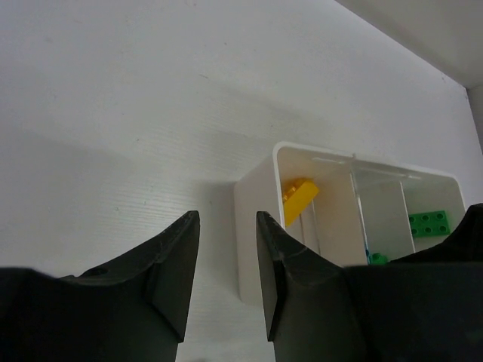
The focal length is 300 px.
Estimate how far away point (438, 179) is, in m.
0.386
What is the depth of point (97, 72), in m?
0.274
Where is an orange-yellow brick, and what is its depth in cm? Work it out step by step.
Position in the image: (297, 197)
Edge pixels: (286, 190), (303, 208)
Apparent span = sqrt((303 - 286)^2 + (208 - 190)^2) = 25 px
True span ≈ 2.6 cm
Depth = focal length * true span / apparent span = 300 * 2.6 / 25 = 31.2 cm
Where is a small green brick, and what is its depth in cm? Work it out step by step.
Position in the image: (426, 224)
Edge pixels: (428, 212), (430, 236)
Apparent span = sqrt((430 - 428)^2 + (236 - 212)^2) = 24 px
True span ≈ 3.1 cm
Depth = focal length * true span / apparent span = 300 * 3.1 / 24 = 38.8 cm
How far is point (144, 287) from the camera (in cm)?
6.5
